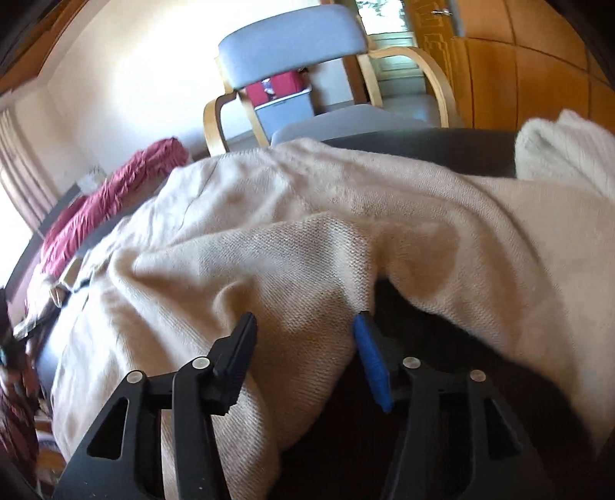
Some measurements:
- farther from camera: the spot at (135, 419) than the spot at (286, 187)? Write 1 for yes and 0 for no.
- 0
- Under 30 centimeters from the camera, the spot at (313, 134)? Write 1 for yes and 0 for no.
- 0
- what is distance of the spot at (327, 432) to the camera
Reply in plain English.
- Approximately 9.0 centimeters.
